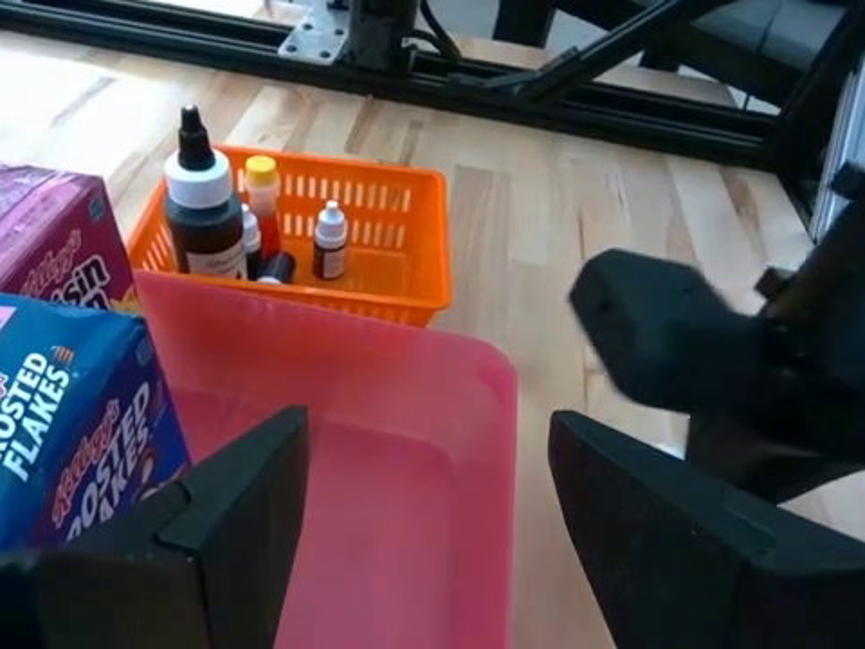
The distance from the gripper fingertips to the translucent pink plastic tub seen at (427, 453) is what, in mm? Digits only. 172
